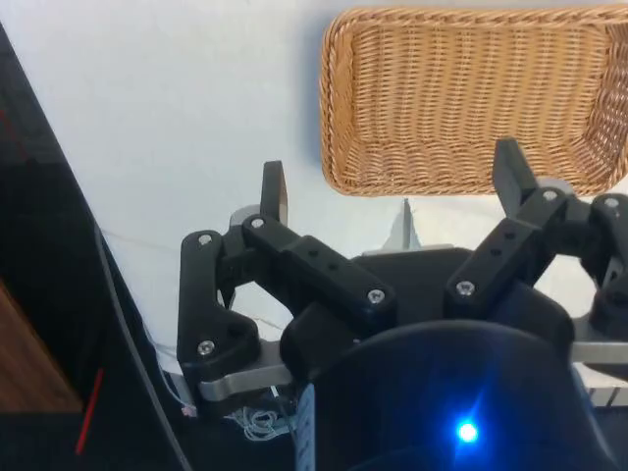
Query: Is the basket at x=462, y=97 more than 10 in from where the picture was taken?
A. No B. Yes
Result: B.
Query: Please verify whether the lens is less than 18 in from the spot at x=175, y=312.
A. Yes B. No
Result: B.
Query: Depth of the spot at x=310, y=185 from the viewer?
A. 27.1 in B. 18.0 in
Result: A.
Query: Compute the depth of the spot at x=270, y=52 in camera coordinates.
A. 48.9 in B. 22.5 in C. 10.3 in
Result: B.
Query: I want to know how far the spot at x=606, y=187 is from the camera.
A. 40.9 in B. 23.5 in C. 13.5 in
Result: B.
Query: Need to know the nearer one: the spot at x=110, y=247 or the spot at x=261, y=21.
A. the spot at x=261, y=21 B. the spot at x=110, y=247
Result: A.
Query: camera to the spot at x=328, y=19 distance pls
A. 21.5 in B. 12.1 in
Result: A.
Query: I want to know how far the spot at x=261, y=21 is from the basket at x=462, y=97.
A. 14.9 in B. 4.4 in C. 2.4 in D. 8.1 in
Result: D.
